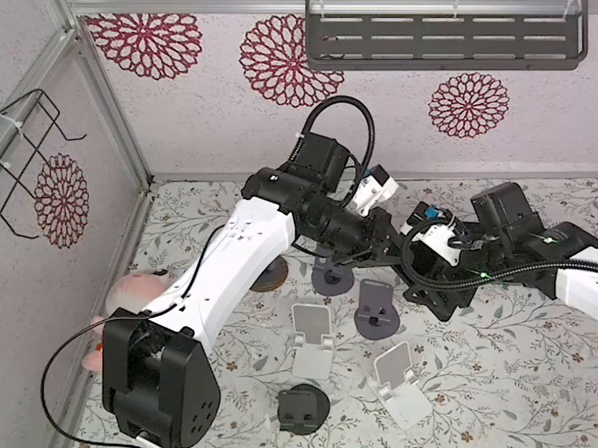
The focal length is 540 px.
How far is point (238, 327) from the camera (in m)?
0.99
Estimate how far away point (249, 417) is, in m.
0.89
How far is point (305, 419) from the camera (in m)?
0.85
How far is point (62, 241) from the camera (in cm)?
97.9
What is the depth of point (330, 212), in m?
0.70
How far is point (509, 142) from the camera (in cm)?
123.2
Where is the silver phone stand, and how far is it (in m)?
(312, 325), 0.914 m
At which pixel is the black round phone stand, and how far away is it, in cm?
(304, 411), 84.6 cm
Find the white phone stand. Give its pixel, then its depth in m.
(401, 389), 0.899 m
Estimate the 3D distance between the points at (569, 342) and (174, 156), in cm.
93.0
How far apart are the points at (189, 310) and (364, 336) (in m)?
0.52
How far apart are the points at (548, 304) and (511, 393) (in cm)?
20.1
